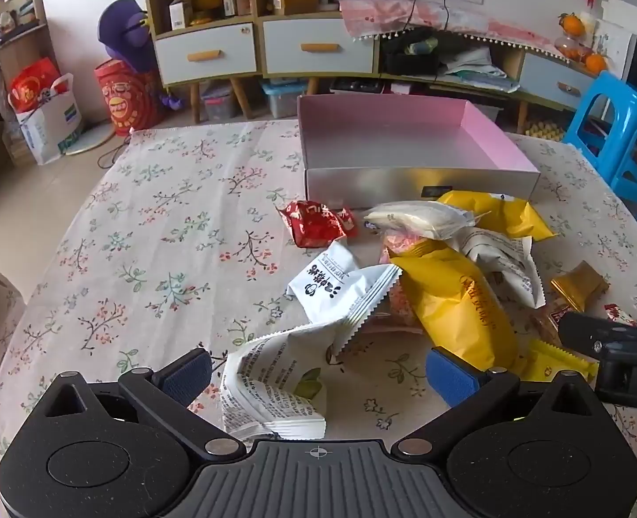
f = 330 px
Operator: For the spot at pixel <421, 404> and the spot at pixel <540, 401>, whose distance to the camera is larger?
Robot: The spot at pixel <421, 404>
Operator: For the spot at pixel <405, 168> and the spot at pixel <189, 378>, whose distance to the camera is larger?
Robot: The spot at pixel <405, 168>
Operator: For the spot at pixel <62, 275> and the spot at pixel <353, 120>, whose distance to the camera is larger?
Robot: The spot at pixel <353, 120>
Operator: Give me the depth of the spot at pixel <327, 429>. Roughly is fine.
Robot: 0.18 metres
